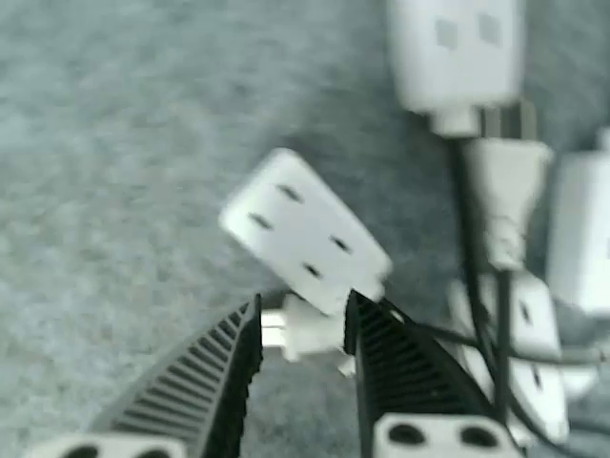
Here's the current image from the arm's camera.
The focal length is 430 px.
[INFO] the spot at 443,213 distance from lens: 140 millimetres
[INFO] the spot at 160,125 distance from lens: 124 millimetres
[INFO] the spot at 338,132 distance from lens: 128 millimetres
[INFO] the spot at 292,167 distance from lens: 111 millimetres
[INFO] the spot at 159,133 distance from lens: 125 millimetres
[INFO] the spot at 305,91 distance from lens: 122 millimetres
